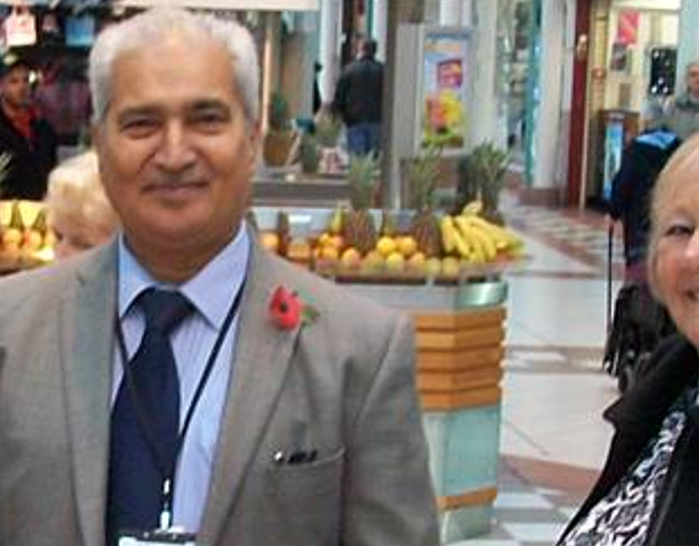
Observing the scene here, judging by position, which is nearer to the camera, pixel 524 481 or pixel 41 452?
pixel 41 452

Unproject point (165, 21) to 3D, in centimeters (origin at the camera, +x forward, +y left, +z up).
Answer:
(216, 19, 26)

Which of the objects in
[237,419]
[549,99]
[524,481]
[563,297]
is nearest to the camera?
[237,419]

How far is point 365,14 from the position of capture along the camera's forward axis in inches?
1119

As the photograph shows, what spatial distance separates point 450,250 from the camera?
23.6 feet

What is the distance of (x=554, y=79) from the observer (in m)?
23.1

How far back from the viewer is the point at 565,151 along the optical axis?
2281 centimetres

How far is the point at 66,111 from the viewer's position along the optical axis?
12.1 meters

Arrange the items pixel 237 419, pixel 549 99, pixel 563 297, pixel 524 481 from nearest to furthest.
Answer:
pixel 237 419 < pixel 524 481 < pixel 563 297 < pixel 549 99

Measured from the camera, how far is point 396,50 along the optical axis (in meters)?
7.94

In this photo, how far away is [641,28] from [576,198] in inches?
78.8

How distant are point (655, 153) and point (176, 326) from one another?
8.16 meters

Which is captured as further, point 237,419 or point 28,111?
point 28,111

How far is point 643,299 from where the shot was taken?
9.68 meters

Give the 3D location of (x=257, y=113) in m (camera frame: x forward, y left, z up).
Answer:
(2.23, 0.10, 0.17)

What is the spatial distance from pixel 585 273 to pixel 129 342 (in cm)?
1387

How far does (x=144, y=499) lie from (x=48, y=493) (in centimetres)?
10

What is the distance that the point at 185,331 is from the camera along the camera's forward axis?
7.24ft

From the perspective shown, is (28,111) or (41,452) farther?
(28,111)

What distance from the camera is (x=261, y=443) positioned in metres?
2.11

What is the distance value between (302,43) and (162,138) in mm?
12955

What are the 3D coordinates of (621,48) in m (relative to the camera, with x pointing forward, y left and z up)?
(22.29, -2.92, 2.41)

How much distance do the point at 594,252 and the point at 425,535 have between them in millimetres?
15537
